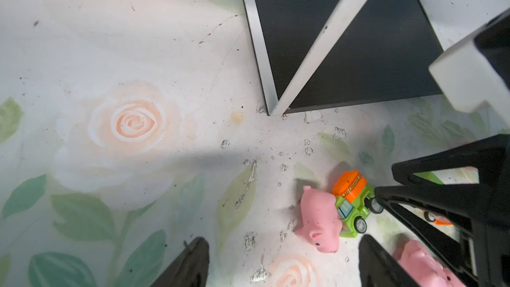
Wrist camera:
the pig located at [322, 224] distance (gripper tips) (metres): 0.078
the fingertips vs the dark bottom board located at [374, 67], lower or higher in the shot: lower
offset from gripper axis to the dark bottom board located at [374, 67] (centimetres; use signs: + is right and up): 11.1, 2.6
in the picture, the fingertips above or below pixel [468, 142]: below
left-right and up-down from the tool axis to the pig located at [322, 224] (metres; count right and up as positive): 0.030, -0.052
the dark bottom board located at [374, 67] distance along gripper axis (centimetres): 19.0
